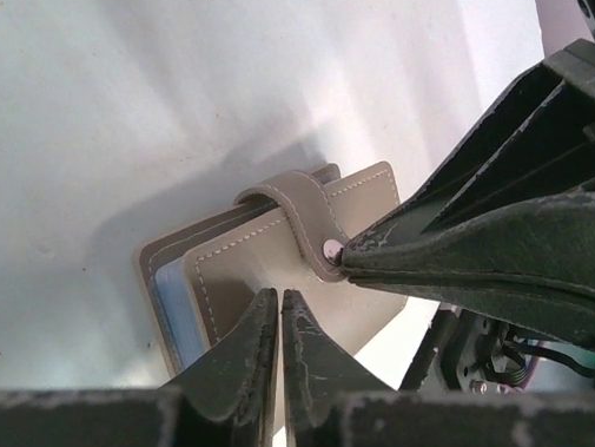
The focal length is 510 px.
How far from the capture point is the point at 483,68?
0.364 metres

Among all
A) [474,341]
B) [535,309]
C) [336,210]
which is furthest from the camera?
[474,341]

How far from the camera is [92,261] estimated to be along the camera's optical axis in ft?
0.445

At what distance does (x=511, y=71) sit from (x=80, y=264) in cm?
38.6

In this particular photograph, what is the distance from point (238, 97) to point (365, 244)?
0.229 ft

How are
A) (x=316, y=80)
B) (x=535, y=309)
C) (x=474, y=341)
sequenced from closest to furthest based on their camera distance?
(x=535, y=309) → (x=316, y=80) → (x=474, y=341)

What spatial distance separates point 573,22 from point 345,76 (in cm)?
42.5

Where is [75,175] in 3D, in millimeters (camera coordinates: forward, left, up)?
(132, 59, 13)

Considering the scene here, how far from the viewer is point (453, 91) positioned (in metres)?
0.322

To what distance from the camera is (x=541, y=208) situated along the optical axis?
87 mm

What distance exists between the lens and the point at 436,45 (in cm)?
30.4

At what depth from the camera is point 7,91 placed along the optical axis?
0.392 feet

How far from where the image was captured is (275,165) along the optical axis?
0.633 feet

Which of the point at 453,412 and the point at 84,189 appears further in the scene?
the point at 84,189

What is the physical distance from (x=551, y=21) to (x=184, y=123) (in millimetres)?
510

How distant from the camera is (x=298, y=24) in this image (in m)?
0.204

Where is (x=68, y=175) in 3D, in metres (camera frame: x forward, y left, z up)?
(0.131, 0.060, 0.013)

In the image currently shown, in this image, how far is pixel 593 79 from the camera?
4.09 inches

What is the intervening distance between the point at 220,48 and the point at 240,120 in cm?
2.5

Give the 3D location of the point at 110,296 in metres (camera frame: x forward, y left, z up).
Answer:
(0.140, 0.053, -0.020)

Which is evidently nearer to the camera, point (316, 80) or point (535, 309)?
point (535, 309)

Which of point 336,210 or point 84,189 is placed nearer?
point 84,189

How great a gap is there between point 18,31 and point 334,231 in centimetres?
10.4
